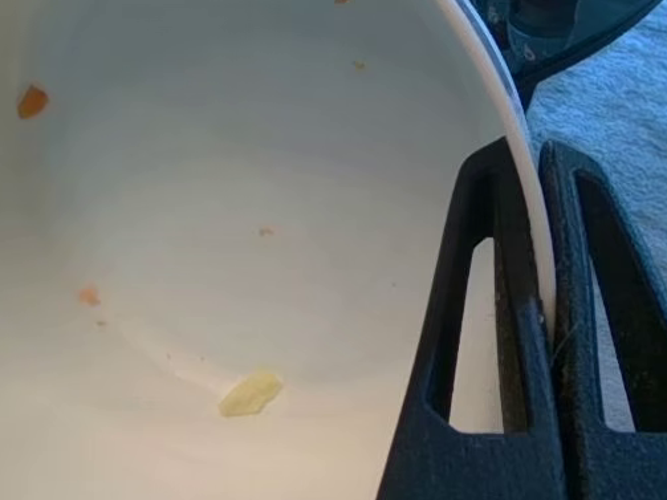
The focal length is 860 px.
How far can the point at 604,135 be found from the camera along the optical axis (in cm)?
110.4

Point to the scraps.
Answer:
[251, 394]

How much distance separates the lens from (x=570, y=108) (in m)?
1.17

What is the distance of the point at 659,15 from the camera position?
1.29 meters

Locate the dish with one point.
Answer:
[52, 155]

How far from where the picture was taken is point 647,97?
1.17 meters

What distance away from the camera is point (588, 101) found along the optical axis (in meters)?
1.18
